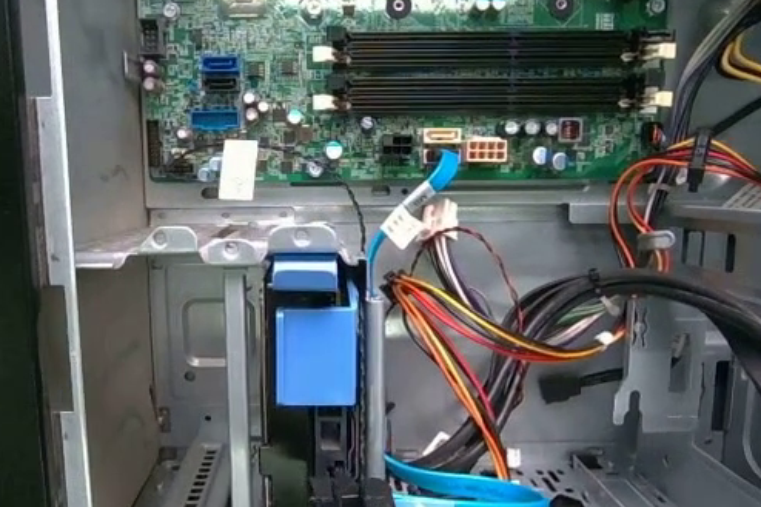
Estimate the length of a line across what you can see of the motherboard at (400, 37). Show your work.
Physical size ~ 24.3 cm
Edges: (142, 37), (669, 37)
Size in the image = 669 - 142 = 527 px
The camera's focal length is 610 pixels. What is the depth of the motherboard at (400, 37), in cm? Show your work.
Distance from the camera = focal length * physical size / size in the image = 610 * 24.3 / 527 = 28.1 cm
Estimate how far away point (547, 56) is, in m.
0.29
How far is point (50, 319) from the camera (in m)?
0.15
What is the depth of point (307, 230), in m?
0.16
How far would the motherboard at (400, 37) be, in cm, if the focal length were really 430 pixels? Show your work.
Distance from the camera = focal length * physical size / size in the image = 430 * 24.3 / 527 = 19.8 cm
